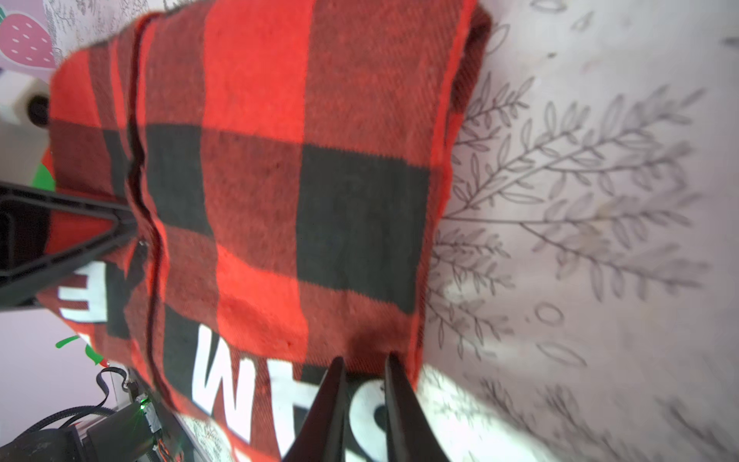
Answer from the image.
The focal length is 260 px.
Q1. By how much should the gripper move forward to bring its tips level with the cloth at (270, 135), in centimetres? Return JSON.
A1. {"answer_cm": 2.8}

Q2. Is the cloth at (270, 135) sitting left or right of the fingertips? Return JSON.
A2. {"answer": "left"}

